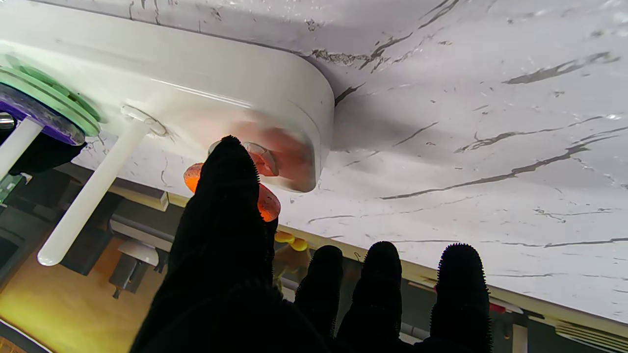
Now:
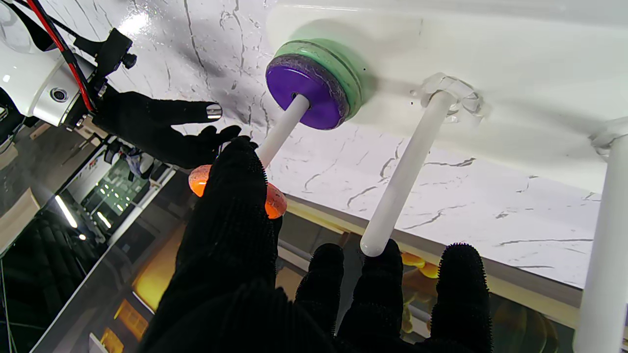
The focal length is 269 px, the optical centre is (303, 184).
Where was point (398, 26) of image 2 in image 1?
[66, 66]
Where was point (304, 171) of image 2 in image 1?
[151, 167]
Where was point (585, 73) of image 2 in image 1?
[190, 113]
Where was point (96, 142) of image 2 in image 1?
out of view
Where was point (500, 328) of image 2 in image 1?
[349, 284]
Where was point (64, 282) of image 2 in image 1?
out of view
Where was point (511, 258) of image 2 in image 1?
[321, 230]
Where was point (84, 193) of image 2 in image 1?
out of view
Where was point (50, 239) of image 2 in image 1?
out of view
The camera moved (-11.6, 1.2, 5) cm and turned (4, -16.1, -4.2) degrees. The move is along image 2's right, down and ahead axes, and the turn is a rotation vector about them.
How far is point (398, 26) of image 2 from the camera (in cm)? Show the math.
In image 1: (66, 66)
Lens distortion: small
Corrected for the turn = (66, 66) rotated by (-4, 16.1, 4.2) degrees = (186, 94)
Shift in x = 186 - 398 = -212 px
Pixels from centre = 186 - 303 = -117 px
Depth = (focal length * move right - pixels from centre * move ahead) / shift = (269 * (-11.6) - (-117) * 5) / (-212) = (-3120.4 - (-585)) / (-212) = -2535.4 / (-212) = 12.0 cm
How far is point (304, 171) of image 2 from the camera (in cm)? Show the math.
In image 1: (151, 167)
Lens distortion: small
Corrected for the turn = (151, 167) rotated by (-4, 16.1, 4.2) degrees = (240, 179)
Shift in x = 240 - 304 = -64 px
Pixels from centre = 240 - 303 = -63 px
Depth = (focal length * move right - pixels from centre * move ahead) / shift = (269 * (-11.6) - (-63) * 5) / (-64) = (-3120.4 - (-315)) / (-64) = -2805.4 / (-64) = 43.8 cm
